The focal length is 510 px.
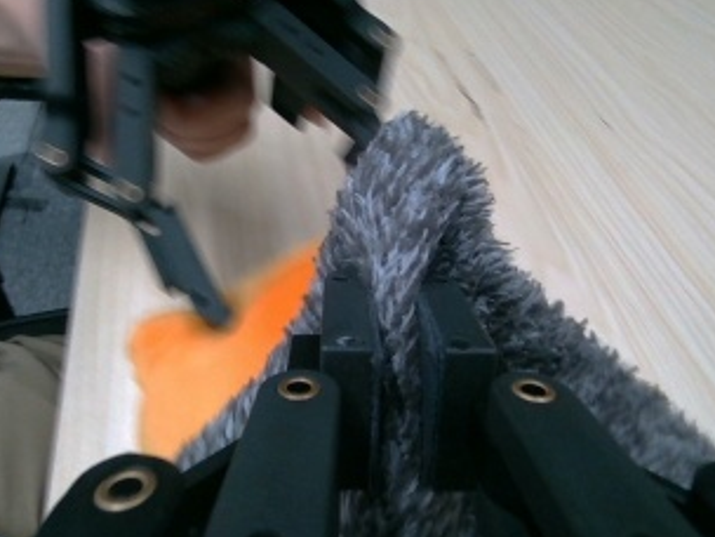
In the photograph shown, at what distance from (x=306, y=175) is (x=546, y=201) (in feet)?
0.477

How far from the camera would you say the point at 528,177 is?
0.321m

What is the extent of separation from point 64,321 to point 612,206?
452 millimetres

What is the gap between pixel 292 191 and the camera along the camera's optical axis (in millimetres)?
311

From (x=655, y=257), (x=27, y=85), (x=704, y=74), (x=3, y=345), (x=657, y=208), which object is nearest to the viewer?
(x=27, y=85)

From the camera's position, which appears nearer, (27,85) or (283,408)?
(283,408)

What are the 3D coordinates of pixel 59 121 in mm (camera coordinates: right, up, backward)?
(-82, 40, -136)

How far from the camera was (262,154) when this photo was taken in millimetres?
332

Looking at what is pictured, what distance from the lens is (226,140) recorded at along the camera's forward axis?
0.651 ft

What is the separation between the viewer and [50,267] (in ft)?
3.622

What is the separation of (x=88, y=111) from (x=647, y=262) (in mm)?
273

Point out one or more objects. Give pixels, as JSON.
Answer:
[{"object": "cloth", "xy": [412, 222]}]

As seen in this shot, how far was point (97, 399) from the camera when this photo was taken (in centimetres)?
22.5

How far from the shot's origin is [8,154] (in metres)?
1.350

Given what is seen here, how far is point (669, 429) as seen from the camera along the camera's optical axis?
3.33 inches

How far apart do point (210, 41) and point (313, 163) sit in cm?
16.7

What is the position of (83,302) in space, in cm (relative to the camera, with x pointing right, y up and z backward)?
(-14.2, -1.8, -25.7)

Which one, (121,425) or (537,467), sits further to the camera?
(121,425)
